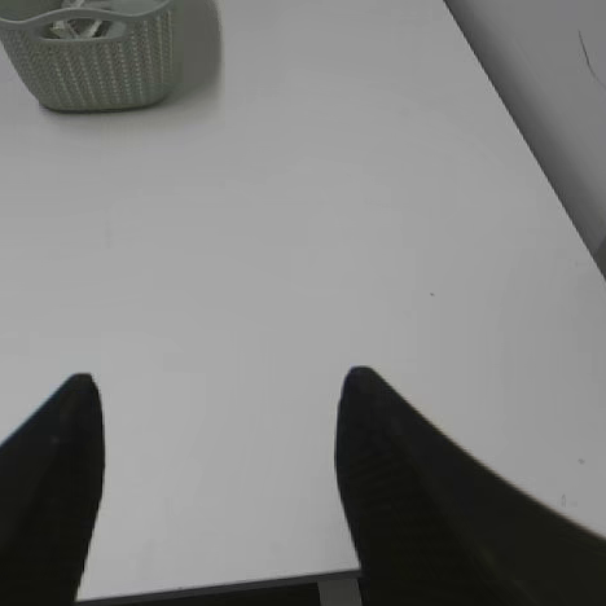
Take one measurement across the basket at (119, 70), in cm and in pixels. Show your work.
Physical span ≈ 12.7 cm
Edge pixels: (8, 55), (175, 55)
Apparent span = 175 - 8 = 167 px
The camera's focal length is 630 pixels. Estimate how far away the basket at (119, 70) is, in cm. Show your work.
Depth = focal length · physical span / apparent span = 630 · 12.7 / 167 = 47.9 cm
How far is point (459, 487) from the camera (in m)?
0.08
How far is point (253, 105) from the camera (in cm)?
53.0
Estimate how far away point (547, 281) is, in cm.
40.8
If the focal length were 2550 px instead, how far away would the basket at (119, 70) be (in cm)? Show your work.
Depth = focal length · physical span / apparent span = 2550 · 12.7 / 167 = 193.9 cm
